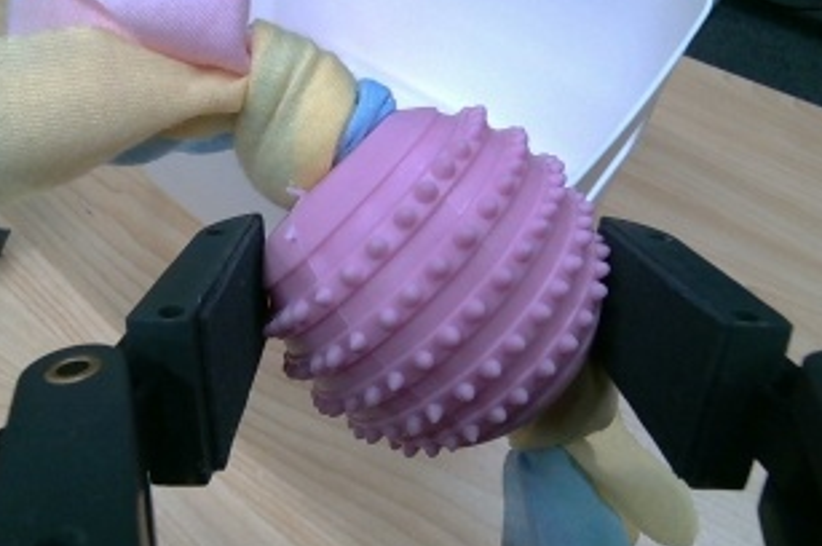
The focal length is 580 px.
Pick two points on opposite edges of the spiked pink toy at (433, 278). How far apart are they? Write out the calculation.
Real size ≈ 4.8 cm
Edge pixels: (335, 172), (547, 403)
Size in the image = √((547 − 335)² + (403 − 172)²) = 314 px
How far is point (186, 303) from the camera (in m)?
0.073
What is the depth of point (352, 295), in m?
0.084
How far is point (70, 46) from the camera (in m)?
0.083
